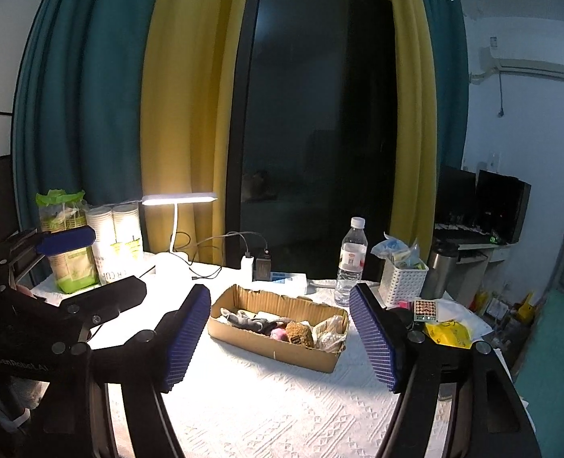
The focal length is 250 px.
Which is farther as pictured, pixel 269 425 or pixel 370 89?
pixel 370 89

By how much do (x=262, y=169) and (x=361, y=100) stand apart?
57.9 cm

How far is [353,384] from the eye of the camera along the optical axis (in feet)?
1.19

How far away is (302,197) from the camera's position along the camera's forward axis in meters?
1.09

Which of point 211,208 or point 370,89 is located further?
point 370,89

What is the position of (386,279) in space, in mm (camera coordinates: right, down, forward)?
(281, 139, 618)

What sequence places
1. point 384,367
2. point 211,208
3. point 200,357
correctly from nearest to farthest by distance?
point 384,367 → point 200,357 → point 211,208

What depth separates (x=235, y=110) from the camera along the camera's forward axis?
0.88 m

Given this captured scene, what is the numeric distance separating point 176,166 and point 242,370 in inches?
22.92

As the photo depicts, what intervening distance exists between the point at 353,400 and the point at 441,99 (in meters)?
1.69

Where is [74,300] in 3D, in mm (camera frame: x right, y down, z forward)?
(-105, 38, 89)

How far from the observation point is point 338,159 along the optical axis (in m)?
1.07

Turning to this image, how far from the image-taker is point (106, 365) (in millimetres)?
65

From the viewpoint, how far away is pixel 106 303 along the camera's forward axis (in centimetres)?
10.1

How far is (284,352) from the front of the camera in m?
0.40

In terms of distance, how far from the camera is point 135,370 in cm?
6.4

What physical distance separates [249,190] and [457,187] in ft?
4.60

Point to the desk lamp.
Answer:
(174,215)
